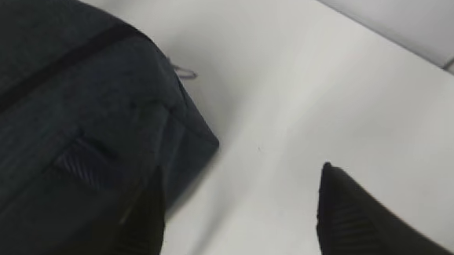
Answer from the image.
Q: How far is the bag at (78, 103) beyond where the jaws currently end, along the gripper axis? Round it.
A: 10 cm
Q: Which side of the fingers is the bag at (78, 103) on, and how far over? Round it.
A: left: 9 cm
